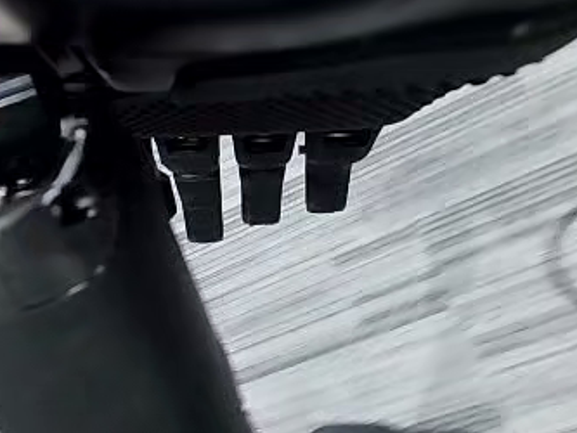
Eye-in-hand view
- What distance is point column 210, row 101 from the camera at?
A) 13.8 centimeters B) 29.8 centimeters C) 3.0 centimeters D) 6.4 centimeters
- D
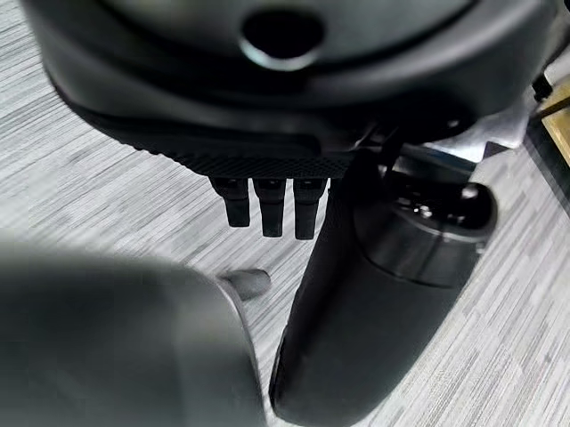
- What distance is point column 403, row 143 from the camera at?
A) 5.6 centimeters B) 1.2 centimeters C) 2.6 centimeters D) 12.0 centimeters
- A
